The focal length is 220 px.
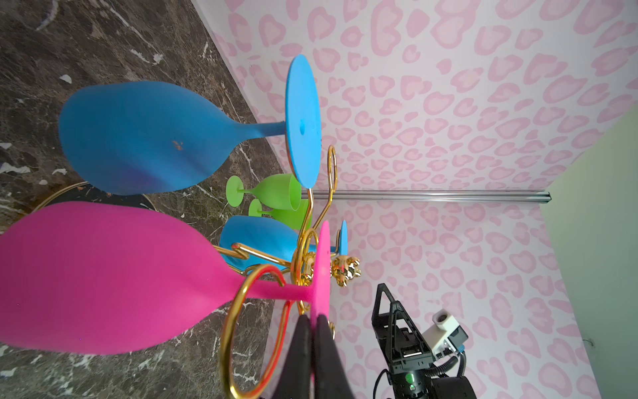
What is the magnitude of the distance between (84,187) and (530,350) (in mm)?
1099

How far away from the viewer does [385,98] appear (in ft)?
1.97

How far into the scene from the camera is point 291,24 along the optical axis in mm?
481

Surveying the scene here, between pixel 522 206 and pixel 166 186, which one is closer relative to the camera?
pixel 166 186

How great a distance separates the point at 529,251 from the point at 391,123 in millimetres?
644

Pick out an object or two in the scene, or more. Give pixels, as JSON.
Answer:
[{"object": "pink wine glass", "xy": [103, 287]}]

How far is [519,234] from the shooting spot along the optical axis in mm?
793

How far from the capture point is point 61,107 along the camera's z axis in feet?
0.84

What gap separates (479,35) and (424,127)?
0.24 m

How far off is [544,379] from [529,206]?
509 millimetres

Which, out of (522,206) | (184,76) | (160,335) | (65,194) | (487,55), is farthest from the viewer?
(522,206)

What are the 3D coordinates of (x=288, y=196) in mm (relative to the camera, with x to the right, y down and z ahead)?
(-47, -6, 487)

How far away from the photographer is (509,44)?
46.5 centimetres

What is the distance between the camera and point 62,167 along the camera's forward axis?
258 millimetres

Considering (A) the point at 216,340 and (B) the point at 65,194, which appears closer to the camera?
(B) the point at 65,194

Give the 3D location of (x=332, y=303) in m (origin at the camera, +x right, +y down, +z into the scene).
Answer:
(0.083, 0.367, 0.842)

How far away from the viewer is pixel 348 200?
1.01 meters

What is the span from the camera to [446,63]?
510 mm
